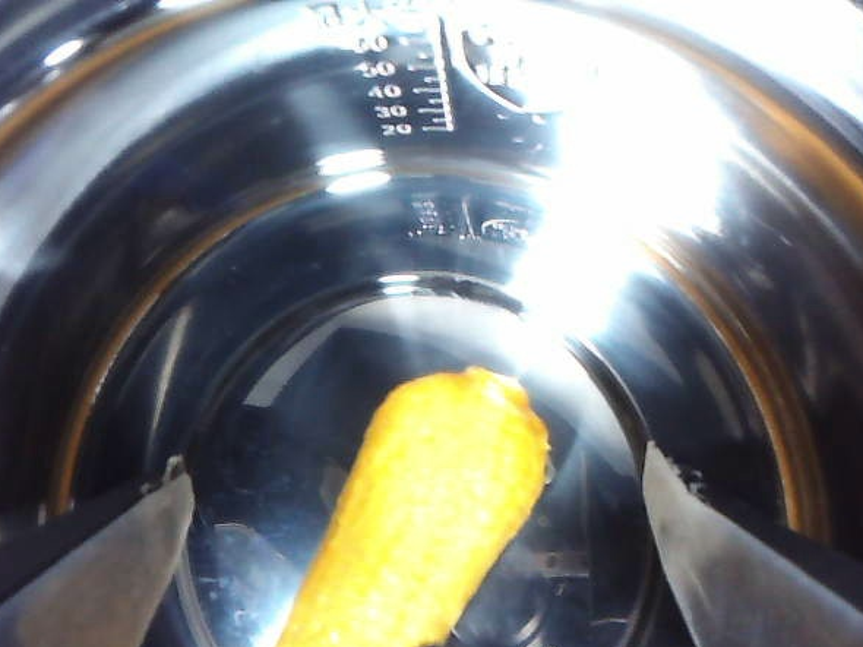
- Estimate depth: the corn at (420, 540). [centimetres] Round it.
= 12
